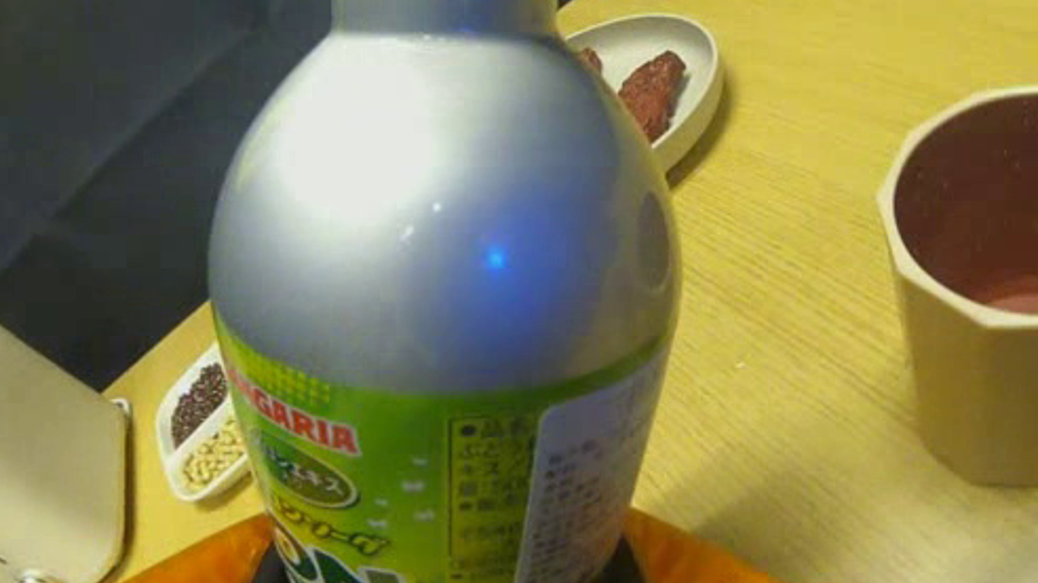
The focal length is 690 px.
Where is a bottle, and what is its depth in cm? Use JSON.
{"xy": [441, 305], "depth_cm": 7.0}
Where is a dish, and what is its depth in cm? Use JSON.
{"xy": [699, 83], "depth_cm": 37.7}
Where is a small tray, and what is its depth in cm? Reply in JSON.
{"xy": [205, 431], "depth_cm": 40.2}
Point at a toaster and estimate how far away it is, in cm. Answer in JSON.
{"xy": [9, 472], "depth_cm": 31.9}
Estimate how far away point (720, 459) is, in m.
0.225
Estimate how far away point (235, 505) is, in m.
0.351
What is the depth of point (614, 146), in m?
0.079
